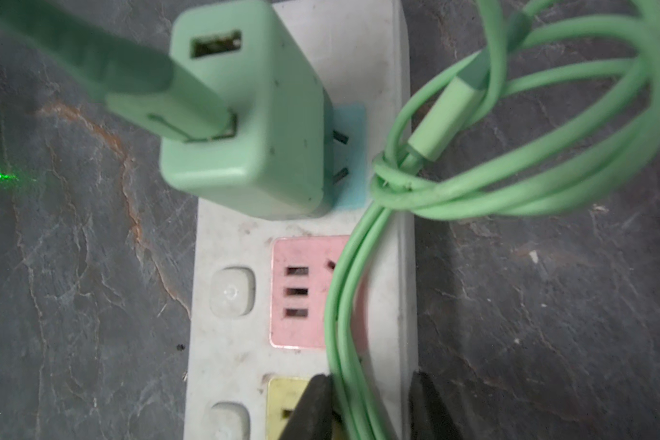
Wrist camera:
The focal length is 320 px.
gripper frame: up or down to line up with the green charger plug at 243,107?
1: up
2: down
1: up
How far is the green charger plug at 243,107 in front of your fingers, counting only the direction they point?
0.6 cm
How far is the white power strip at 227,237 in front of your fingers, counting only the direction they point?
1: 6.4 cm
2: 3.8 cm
2: 3.8 cm
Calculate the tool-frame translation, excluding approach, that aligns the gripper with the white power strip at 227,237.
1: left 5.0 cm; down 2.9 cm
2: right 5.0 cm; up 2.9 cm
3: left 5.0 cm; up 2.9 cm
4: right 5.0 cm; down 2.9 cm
3: left 5.0 cm; up 2.9 cm
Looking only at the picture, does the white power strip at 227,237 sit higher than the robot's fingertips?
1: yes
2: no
1: yes
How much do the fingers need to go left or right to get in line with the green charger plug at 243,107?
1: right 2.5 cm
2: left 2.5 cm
2: left 2.5 cm
